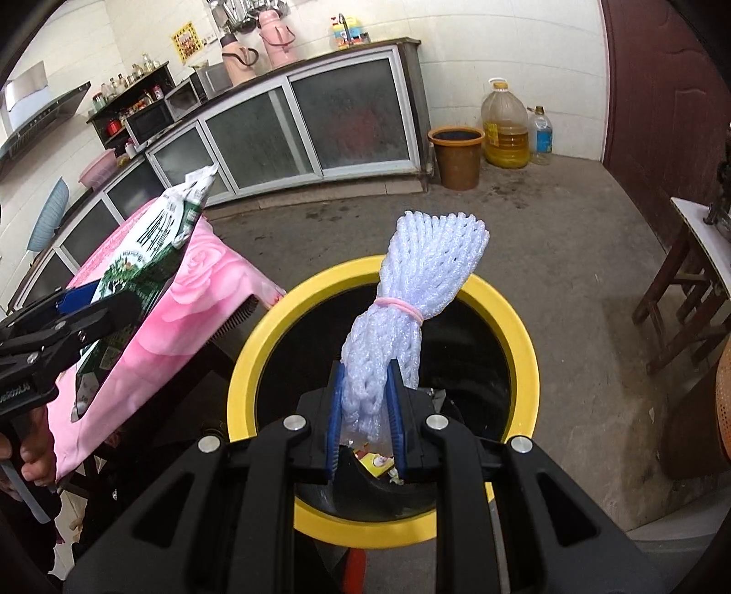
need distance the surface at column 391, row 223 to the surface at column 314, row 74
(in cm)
74.8 cm.
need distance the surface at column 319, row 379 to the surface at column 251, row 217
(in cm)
148.5 cm.
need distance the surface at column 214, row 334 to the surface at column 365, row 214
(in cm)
108.9 cm.
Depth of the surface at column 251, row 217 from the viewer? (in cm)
155.4 cm.
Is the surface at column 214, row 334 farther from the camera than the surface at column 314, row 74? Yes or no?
No.
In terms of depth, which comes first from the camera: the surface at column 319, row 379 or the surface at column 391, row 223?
The surface at column 319, row 379.
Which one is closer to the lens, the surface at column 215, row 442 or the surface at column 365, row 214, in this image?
The surface at column 215, row 442.
